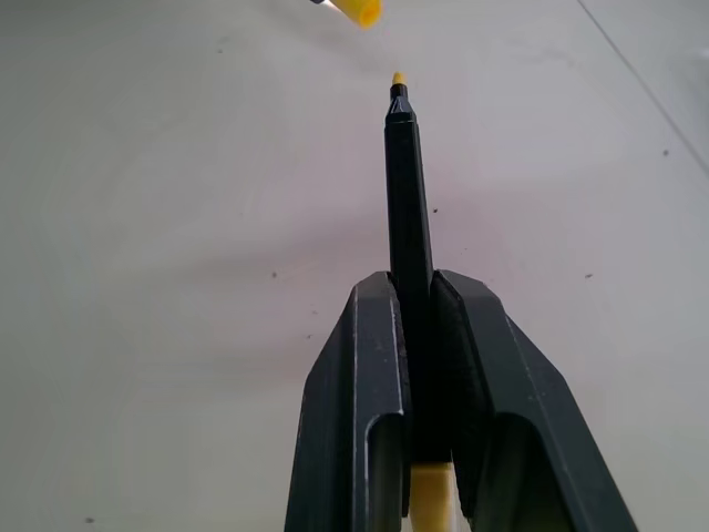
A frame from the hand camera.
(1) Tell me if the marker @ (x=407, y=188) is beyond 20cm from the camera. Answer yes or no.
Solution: No
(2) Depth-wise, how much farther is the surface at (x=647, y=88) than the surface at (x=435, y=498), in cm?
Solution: 22cm
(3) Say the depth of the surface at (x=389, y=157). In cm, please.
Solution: 10cm
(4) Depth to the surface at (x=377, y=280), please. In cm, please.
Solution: 9cm
